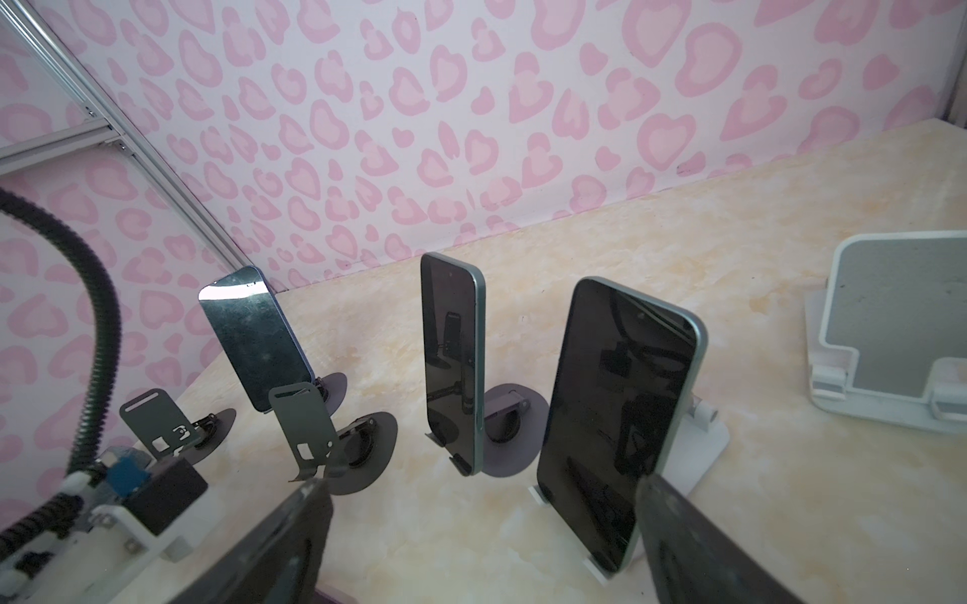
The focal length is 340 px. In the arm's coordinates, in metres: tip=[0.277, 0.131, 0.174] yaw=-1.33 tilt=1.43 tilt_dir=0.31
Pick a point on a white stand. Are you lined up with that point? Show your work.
White stand: pixel (703, 437)
Going straight down, the gripper lands: below the image
Gap right in the image ~ 0.100 m
Gap up in the image ~ 0.089 m
Image right, in the arm's axes = (cos(yaw), sin(yaw)) = (cos(-1.33), sin(-1.33)) = (0.238, -0.971)
Image up, in the arm's axes = (-sin(yaw), cos(yaw)) = (0.971, 0.238)
Move = gap right * image right + gap up * image up = 0.100 * (0.238, -0.971) + 0.089 * (0.971, 0.238) = (0.110, -0.076) m
Goal = tip + move = (0.277, 0.131) + (0.110, -0.076) = (0.387, 0.055) m
Distance to move = sqrt(0.110**2 + (-0.076)**2) = 0.134 m
Lined up (within 0.02 m)? 0.134 >= 0.02, so no
